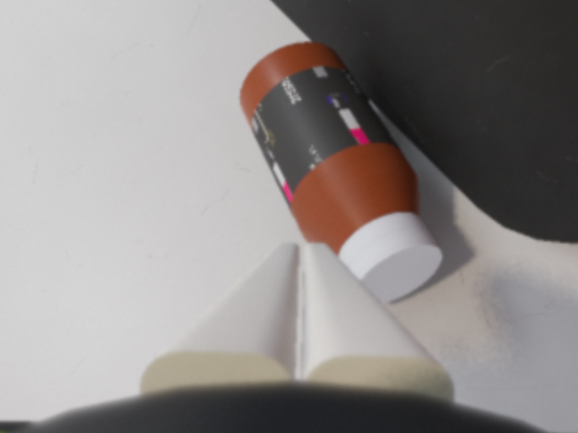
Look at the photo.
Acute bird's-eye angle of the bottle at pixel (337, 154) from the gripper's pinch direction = 66°
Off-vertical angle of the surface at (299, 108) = 77°
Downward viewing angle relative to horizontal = 56°
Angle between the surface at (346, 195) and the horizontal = 30°
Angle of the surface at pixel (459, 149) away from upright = 0°
